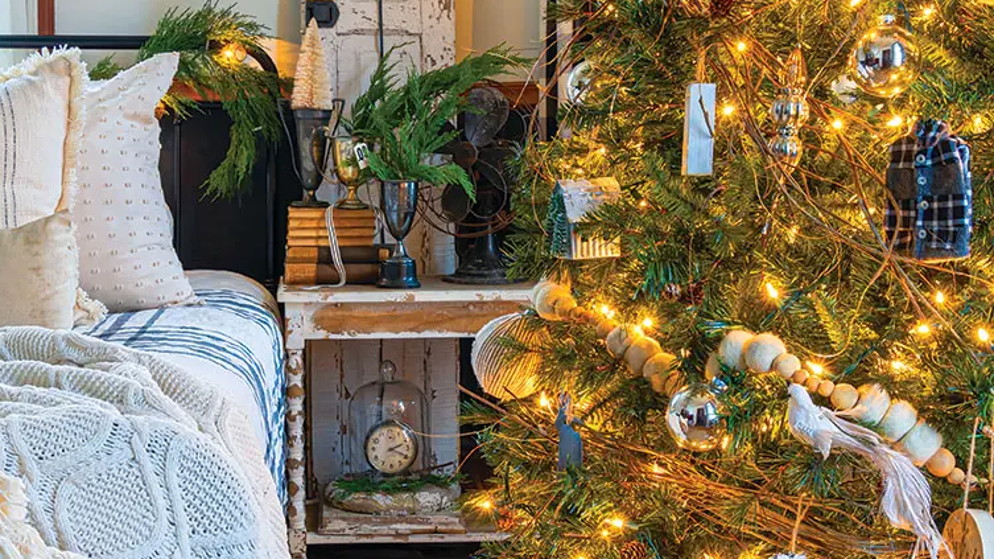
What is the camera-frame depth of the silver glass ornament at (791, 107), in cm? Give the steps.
Edge pixels: (801, 50), (780, 164)
True span parallel to the image plane ≈ 12.3 cm
Span in pixels = √((801 − 780)² + (164 − 50)²) = 116 px
Focal length ≈ 1460 px
Distance from the camera = focal length × true span ÷ span in pixels = 1460 × 12.3 ÷ 116 = 154.8 cm
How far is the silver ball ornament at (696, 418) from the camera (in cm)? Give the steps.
Edge pixels: (692, 387), (693, 450)
True span parallel to the image plane ≈ 6.5 cm
Span in pixels = √((693 − 692)² + (450 − 387)²) = 63 px
Distance from the camera = focal length × true span ÷ span in pixels = 1460 × 6.5 ÷ 63 = 150.6 cm
